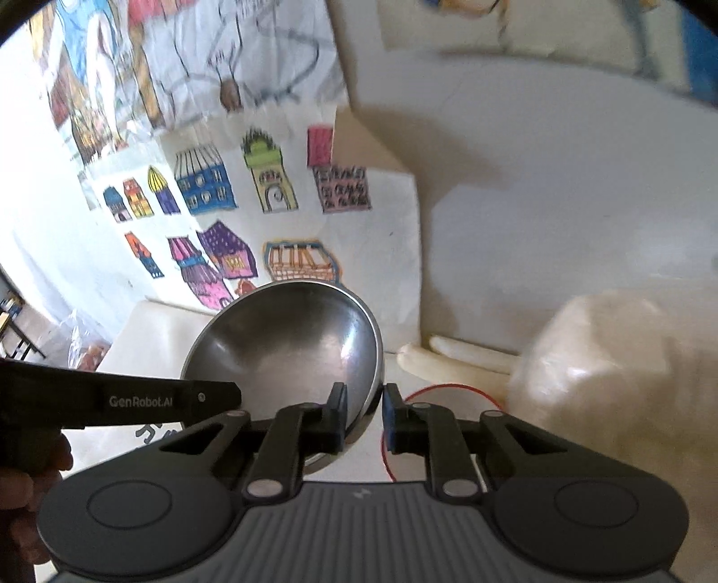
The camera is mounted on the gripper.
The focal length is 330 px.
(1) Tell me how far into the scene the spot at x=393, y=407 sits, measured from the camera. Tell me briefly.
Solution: The z-distance from the camera to the spot at x=393, y=407 is 0.103 metres.
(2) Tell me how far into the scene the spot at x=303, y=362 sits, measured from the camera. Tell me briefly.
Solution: The z-distance from the camera to the spot at x=303, y=362 is 0.187 metres.
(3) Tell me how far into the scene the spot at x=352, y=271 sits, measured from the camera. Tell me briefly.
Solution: The z-distance from the camera to the spot at x=352, y=271 is 0.253 metres.
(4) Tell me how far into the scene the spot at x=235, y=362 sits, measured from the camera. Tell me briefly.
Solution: The z-distance from the camera to the spot at x=235, y=362 is 0.189 metres.
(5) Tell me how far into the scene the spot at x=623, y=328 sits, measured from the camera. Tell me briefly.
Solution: The z-distance from the camera to the spot at x=623, y=328 is 0.113 metres.
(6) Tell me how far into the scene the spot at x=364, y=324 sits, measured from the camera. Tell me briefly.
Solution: The z-distance from the camera to the spot at x=364, y=324 is 0.171 metres.
